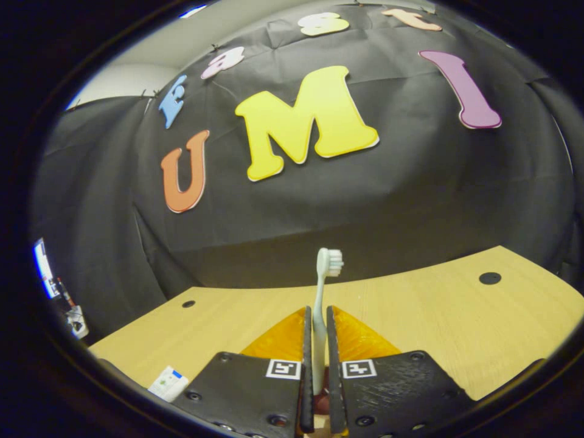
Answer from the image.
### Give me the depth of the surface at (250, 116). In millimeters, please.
The surface at (250, 116) sits about 504 millimeters away.

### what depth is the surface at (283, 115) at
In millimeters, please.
About 461 millimeters from the camera.

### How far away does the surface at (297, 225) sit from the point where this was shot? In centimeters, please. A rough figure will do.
48 centimeters, roughly.

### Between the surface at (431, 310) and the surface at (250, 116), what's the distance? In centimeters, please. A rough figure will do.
Best guess: 70 centimeters.

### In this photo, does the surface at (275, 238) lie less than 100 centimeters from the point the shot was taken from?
yes

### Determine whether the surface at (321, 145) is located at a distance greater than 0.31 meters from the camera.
yes

